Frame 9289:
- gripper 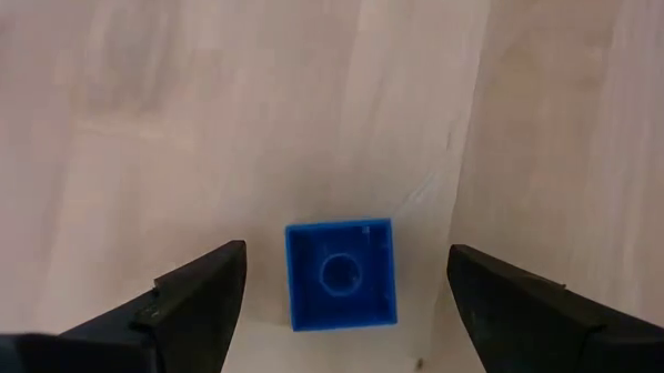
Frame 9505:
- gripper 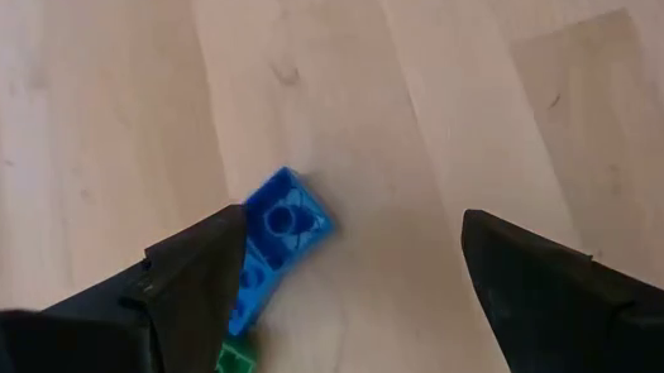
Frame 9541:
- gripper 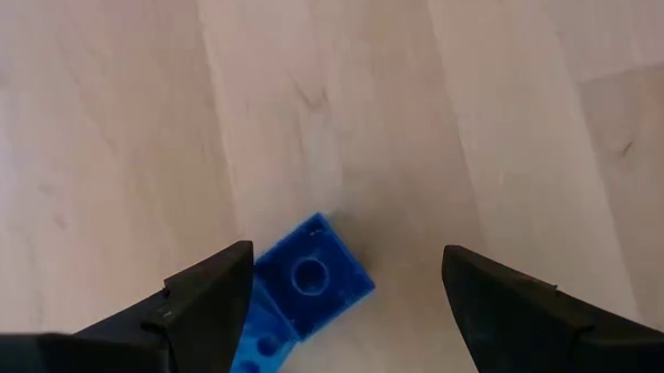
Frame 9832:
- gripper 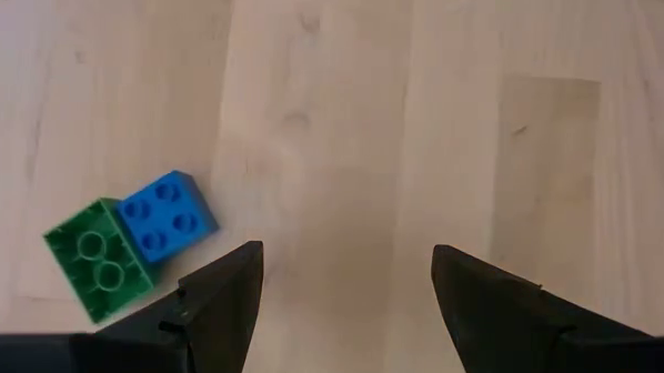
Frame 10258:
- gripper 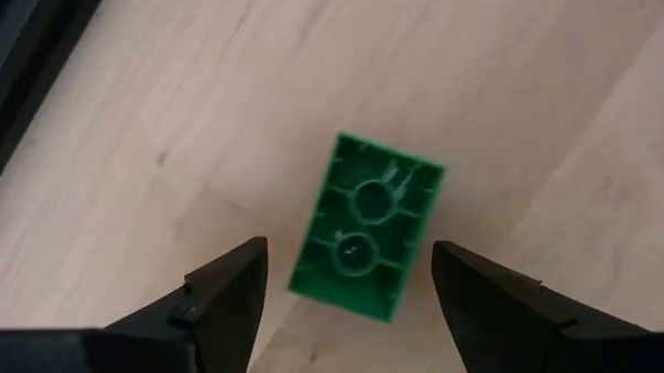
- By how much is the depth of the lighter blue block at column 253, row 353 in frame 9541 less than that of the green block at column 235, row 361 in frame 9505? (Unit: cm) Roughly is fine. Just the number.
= 4
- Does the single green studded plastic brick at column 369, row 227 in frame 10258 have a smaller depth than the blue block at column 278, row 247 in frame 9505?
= Yes
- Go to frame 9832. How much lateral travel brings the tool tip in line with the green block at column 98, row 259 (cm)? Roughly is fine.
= left: 11
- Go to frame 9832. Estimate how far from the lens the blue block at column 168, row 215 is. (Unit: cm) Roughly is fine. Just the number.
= 16
